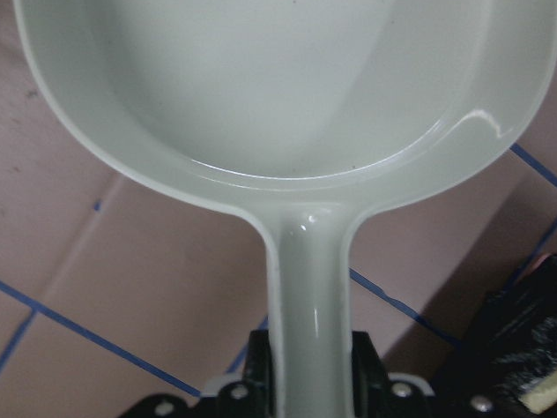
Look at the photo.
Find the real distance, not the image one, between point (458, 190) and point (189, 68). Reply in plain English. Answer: The Euclidean distance from point (458, 190) to point (189, 68) measures 395 millimeters.
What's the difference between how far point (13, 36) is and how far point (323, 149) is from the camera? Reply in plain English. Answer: In this image, point (13, 36) is behind point (323, 149) by roughly 210 millimeters.
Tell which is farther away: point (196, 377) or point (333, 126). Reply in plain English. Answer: Of point (196, 377) and point (333, 126), the one farther from the camera is point (196, 377).
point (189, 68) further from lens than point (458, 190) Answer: Nope.
